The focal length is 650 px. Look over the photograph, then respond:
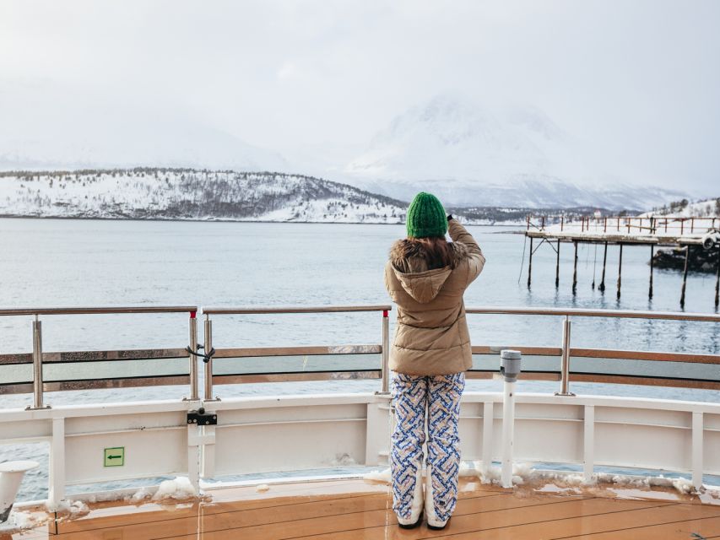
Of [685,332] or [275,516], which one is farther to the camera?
[685,332]

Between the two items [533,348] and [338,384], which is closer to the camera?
[533,348]

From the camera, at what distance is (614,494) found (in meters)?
3.29

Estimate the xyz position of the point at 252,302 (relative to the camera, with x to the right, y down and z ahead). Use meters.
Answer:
(-5.82, 1.77, 34.98)

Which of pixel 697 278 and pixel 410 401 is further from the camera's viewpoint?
pixel 697 278

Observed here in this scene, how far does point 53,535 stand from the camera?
2707 mm

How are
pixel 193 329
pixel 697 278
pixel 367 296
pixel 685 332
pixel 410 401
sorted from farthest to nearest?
pixel 697 278, pixel 367 296, pixel 685 332, pixel 193 329, pixel 410 401

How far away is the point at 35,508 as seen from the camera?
2962 millimetres

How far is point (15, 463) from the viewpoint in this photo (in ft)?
8.99

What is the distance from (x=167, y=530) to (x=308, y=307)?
1272 millimetres

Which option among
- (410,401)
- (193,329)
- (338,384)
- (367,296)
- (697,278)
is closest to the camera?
(410,401)

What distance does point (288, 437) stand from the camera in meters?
3.37

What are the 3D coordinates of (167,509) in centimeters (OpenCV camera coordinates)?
(-90, 112, 301)

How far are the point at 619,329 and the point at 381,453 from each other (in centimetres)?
2529

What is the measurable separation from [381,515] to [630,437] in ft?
4.73

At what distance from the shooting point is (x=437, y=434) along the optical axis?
8.90ft

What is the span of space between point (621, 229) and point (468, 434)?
4773 cm

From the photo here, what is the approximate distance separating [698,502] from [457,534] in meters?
1.32

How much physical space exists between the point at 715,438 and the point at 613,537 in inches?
39.5

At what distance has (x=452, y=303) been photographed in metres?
2.57

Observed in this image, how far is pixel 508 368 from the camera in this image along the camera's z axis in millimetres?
3177

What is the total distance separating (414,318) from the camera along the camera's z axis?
2627mm

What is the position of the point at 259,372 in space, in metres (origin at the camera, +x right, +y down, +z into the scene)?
(-0.53, 0.54, 3.39)
